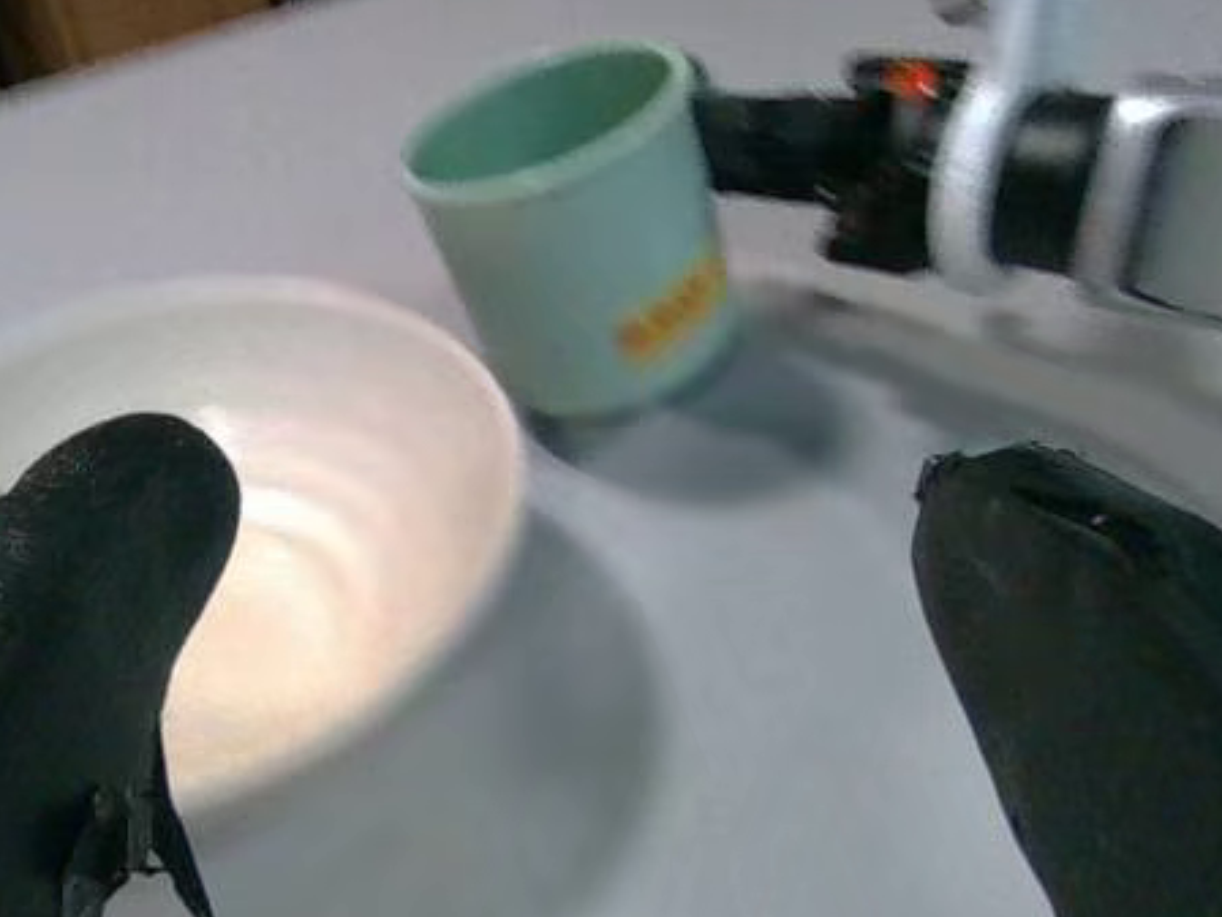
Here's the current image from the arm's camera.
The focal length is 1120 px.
**Question:** How far from the white bowl at (319, 466) is the green mug at (578, 221)?
**Answer:** roughly 9.1 cm

**Question:** From the camera, how far is the green mug at (578, 221)?
**Answer:** 28.2 cm from the camera.

**Question:** For a 16 cm opening, is the green mug at (578, 221) narrow enough? Answer yes or no.
**Answer:** Yes

**Question:** Before I go further, how long is the green mug at (578, 221)?
**Answer:** Maybe 10.7 cm.

**Question:** Which is closest to the camera between the white bowl at (319, 466) and the grey table at (738, 823)?
**Answer:** Closer: the grey table

